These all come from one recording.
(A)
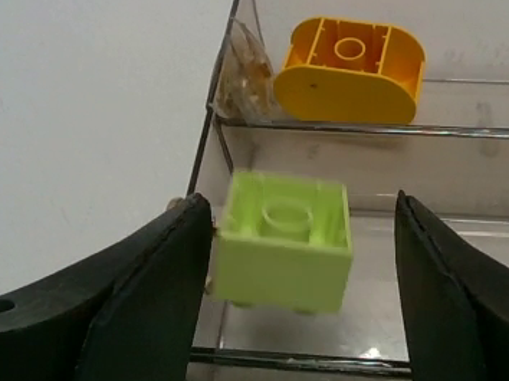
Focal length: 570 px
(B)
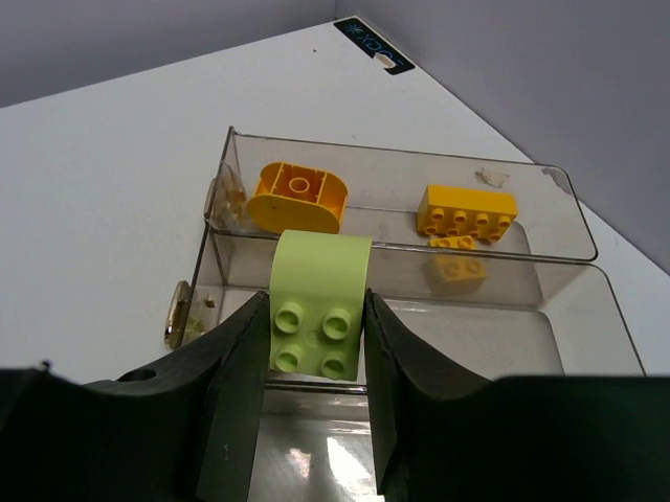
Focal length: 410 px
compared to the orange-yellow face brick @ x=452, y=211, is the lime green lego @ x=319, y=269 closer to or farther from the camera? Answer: closer
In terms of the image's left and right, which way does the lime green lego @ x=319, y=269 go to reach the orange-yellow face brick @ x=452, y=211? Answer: right
